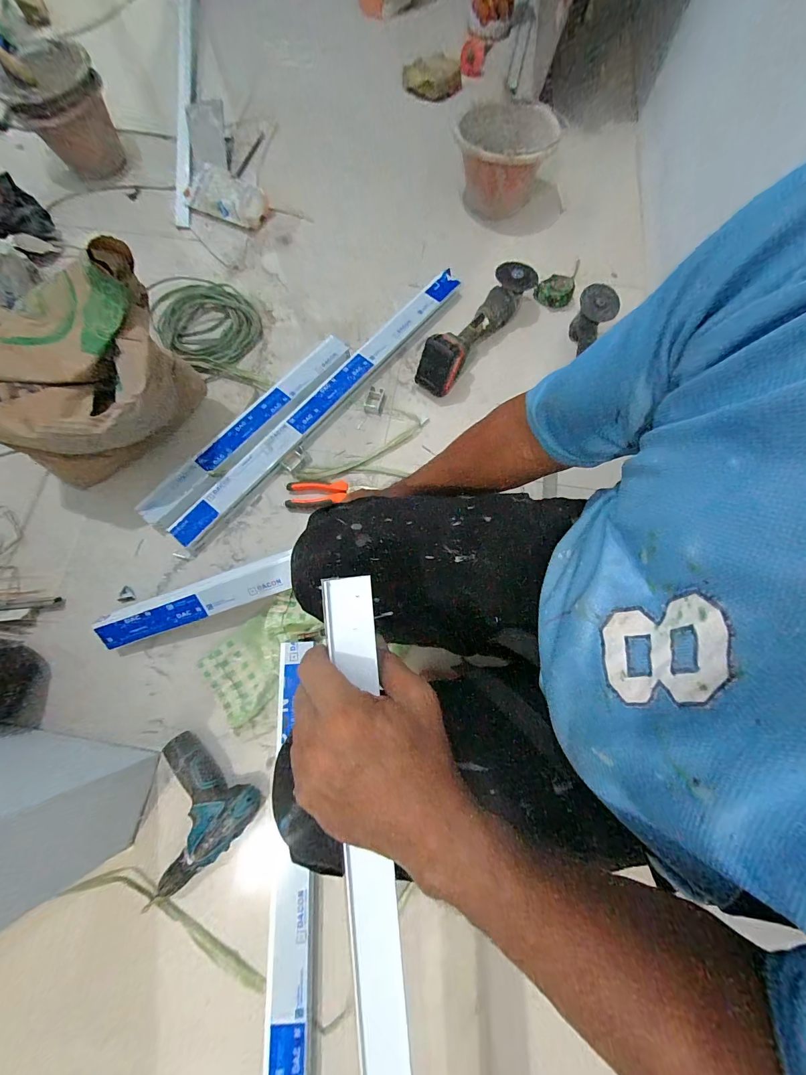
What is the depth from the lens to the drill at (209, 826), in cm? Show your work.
Opposite edges: (183, 732), (175, 894)
True span across the view: about 27.2 cm
Span in pixels = sqrt((183 - 175)^2 + (894 - 732)^2) = 162 px
Focal length: about 380 px
Distance from the camera = focal length * true span / span in pixels = 380 * 27.2 / 162 = 63.8 cm
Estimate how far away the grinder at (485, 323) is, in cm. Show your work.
Opposite edges: (525, 264), (420, 387)
True span across the view: about 38.1 cm
Span in pixels = sqrt((525 - 420)^2 + (387 - 264)^2) = 162 px
Distance from the camera = focal length * true span / span in pixels = 380 * 38.1 / 162 = 89.4 cm
